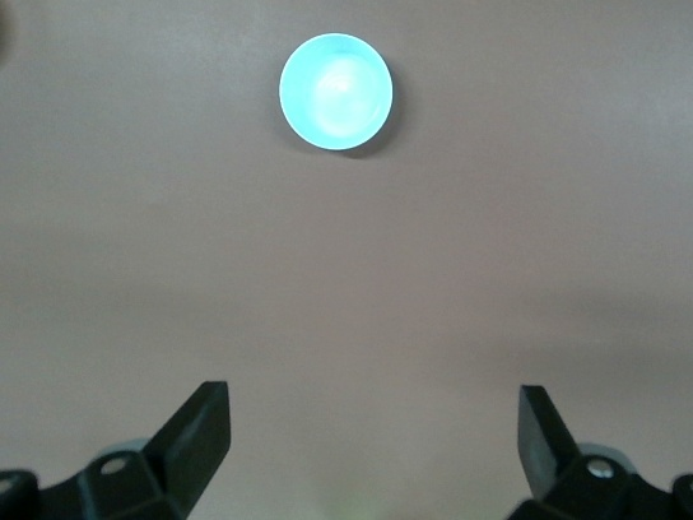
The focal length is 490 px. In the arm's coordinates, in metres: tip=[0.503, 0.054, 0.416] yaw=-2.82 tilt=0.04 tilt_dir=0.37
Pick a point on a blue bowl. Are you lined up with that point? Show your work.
Blue bowl: at (335, 79)
Spot straight below the gripper: (414, 225)
Error right in the picture ≈ -0.085 m
Error up in the picture ≈ 0.166 m
Picture right, in the arm's axes = (cos(yaw), sin(yaw)) = (cos(-2.82), sin(-2.82)) = (-0.949, -0.316)
Picture up, in the arm's axes = (-sin(yaw), cos(yaw)) = (0.316, -0.949)
Move = error right × picture right + error up × picture up = -0.085 × (-0.949, -0.316) + 0.166 × (0.316, -0.949) = (0.133, -0.131) m
New position = tip + move = (0.503, 0.054) + (0.133, -0.131) = (0.636, -0.077) m
Distance to move = √(0.133² + (-0.131)²) = 0.187 m
Lined up (within 0.02 m)? 0.187 ≥ 0.02, so no
